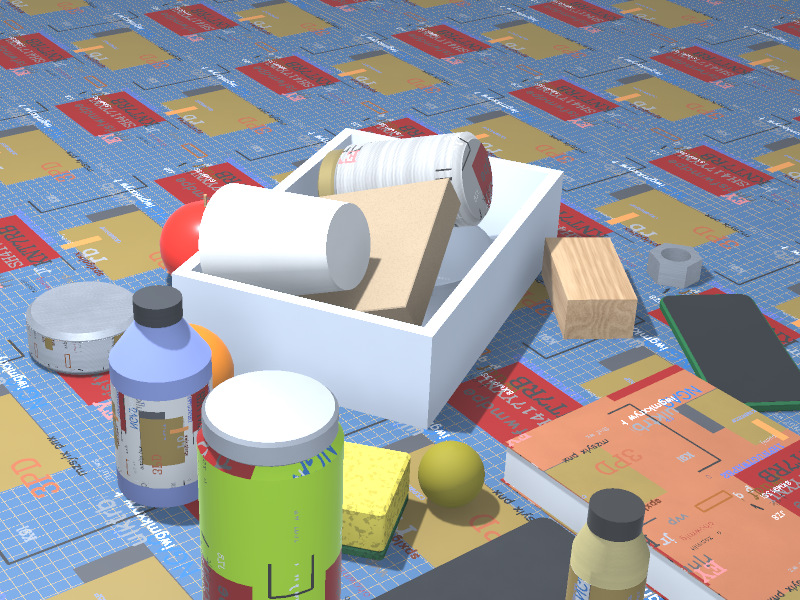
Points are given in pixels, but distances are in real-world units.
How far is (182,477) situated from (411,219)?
281 mm

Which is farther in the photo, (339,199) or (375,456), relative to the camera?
(339,199)

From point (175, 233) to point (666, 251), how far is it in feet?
1.341

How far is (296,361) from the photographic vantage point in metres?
1.027

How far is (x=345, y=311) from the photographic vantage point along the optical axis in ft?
3.273

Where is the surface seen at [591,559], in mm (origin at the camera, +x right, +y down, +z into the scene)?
(103, 139, 778)

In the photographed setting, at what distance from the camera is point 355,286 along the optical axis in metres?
1.033

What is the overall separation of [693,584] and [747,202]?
0.591m

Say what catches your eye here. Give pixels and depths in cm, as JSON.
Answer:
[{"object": "phone", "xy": [734, 349], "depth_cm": 110.3}]

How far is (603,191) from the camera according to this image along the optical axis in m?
1.361

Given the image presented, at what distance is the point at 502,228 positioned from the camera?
1.251 m

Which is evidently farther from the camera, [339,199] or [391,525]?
[339,199]

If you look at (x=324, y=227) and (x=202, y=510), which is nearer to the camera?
(x=202, y=510)

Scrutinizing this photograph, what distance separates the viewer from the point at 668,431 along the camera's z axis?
96.4cm

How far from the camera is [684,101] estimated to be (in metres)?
1.569

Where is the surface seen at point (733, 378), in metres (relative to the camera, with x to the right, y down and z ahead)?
(0.245, 0.058, 1.067)

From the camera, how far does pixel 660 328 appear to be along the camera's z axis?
1143 millimetres

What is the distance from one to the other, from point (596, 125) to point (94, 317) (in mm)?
645
